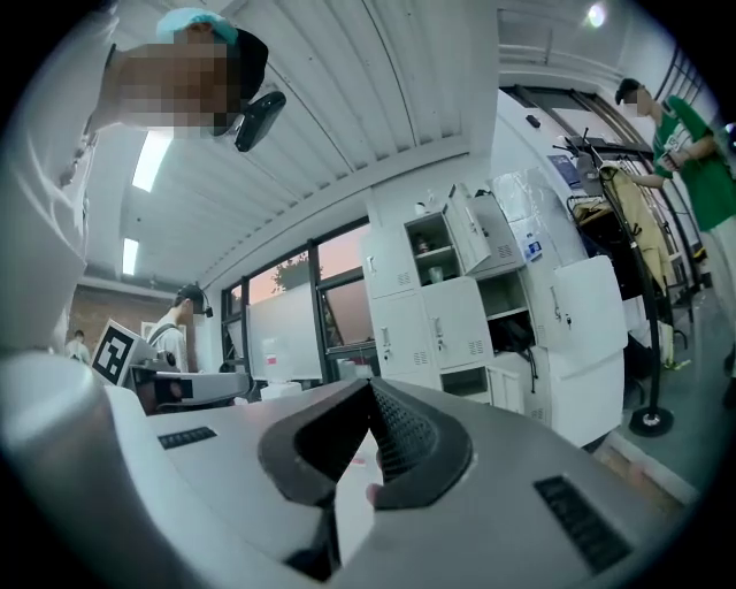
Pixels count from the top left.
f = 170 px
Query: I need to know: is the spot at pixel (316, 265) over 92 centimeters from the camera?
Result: yes
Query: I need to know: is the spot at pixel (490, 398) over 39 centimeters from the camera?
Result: yes
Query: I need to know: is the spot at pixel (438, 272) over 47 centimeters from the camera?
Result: yes
